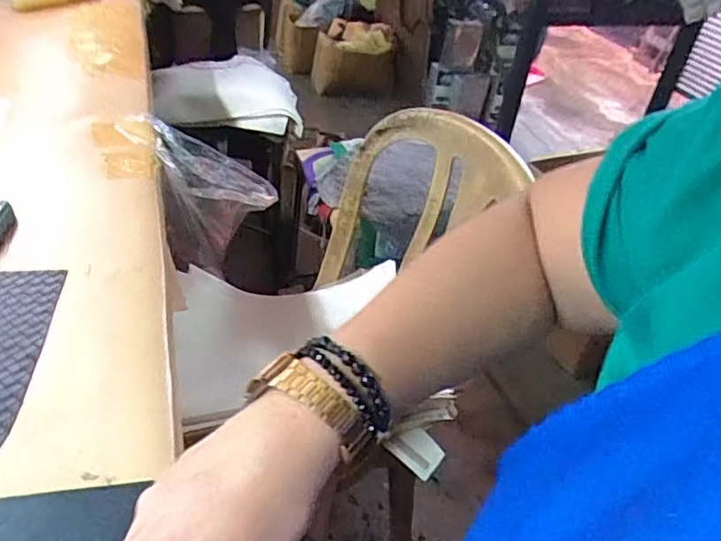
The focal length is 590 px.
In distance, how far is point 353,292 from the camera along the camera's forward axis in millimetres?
1124

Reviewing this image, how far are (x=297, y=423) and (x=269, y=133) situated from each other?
1.348m

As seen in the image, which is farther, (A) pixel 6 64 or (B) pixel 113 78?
(A) pixel 6 64

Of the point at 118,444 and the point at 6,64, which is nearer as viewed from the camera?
the point at 118,444

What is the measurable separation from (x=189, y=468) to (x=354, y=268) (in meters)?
0.854

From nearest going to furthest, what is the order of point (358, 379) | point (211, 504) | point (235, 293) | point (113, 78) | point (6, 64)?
point (211, 504), point (358, 379), point (113, 78), point (235, 293), point (6, 64)

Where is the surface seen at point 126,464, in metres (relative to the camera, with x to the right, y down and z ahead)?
(-0.159, 0.132, 0.391)

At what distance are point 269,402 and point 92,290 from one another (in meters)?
0.322

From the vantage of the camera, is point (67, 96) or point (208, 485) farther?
point (67, 96)

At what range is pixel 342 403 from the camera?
11.35 inches

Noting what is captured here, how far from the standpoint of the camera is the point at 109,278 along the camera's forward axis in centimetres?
55.0

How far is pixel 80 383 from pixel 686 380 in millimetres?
413

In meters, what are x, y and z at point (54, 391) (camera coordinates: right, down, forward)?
(-0.233, 0.092, 0.433)

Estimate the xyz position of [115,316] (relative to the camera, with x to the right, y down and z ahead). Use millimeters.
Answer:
(-218, 41, 511)

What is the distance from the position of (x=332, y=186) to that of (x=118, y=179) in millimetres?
502

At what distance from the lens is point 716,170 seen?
0.210m

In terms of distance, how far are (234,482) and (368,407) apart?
0.239 ft

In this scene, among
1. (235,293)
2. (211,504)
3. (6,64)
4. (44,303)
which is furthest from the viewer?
(6,64)

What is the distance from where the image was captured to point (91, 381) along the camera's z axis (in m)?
0.449

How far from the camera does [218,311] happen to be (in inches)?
41.55

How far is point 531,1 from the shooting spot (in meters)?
2.414

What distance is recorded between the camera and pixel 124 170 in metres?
0.704

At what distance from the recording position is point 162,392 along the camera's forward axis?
17.78 inches
